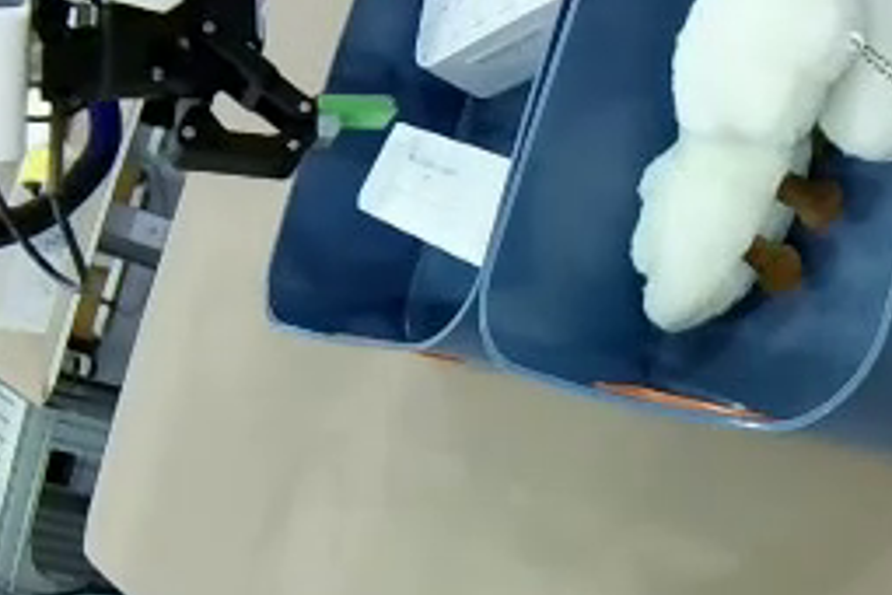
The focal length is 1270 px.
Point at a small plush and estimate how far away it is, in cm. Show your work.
Position in the image: (722, 201)
Opposite edges: (736, 141), (736, 302)
Size in pixels = 302 − 141 = 161 px
Physical size ≈ 6.3 cm
Depth = focal length × physical size / size in pixels = 1270 × 6.3 / 161 = 49.7 cm
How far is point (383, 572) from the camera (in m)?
0.669
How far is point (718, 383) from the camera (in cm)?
51.5
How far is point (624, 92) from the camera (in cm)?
51.5
